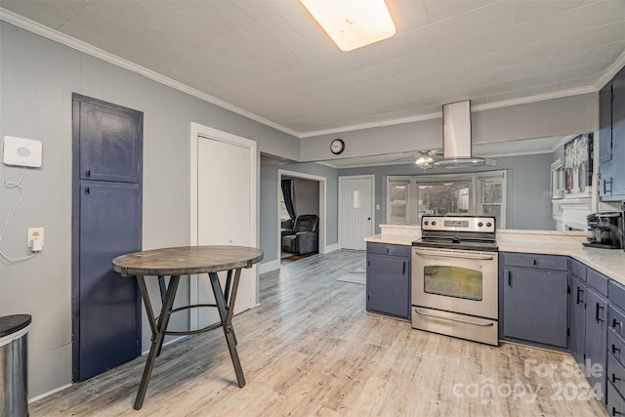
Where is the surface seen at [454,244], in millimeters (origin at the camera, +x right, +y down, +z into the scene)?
(1396, 355, 2727)

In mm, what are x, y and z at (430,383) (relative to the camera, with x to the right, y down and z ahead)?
(840, 1248, 1980)

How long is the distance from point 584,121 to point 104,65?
13.6 ft

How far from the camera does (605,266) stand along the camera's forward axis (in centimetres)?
173

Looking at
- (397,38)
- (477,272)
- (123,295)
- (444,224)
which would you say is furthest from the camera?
(444,224)

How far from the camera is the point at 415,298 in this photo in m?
2.88

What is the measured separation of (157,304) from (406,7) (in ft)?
9.30

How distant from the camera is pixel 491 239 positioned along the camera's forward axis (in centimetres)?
284

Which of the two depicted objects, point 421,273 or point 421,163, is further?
point 421,163

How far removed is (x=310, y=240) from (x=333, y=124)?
12.7 feet

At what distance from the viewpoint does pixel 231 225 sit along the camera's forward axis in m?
3.12

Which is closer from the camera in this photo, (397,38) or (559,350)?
(397,38)

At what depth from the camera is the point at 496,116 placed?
299 centimetres

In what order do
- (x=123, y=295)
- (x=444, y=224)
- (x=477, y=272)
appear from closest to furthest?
(x=123, y=295) < (x=477, y=272) < (x=444, y=224)

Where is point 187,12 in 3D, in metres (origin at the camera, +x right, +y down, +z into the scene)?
(-0.73, -1.14, 1.61)

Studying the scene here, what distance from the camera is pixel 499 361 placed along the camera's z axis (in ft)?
7.40

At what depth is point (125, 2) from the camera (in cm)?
153

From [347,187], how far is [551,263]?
5490 millimetres

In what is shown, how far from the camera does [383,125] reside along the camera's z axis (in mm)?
3625

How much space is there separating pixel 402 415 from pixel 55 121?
2901 millimetres

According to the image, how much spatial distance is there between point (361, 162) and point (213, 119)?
4629 mm

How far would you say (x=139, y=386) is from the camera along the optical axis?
188 centimetres

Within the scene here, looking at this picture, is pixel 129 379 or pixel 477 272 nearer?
pixel 129 379
